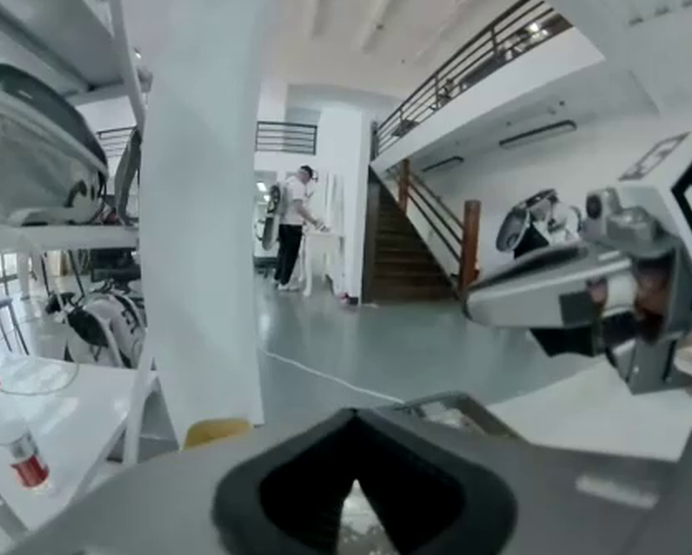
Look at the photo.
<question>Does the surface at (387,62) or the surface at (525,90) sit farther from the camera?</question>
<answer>the surface at (387,62)</answer>
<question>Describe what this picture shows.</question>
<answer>A wide-angle view of a bright indoor workspace with a grey floor, a white pillar, a staircase, robotic equipment and a person standing at a white table in the background.</answer>
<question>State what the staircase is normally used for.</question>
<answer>walking between floors</answer>
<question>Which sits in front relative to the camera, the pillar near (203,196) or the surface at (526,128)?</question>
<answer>the pillar near (203,196)</answer>
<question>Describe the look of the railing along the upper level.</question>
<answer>dark horizontal bars</answer>
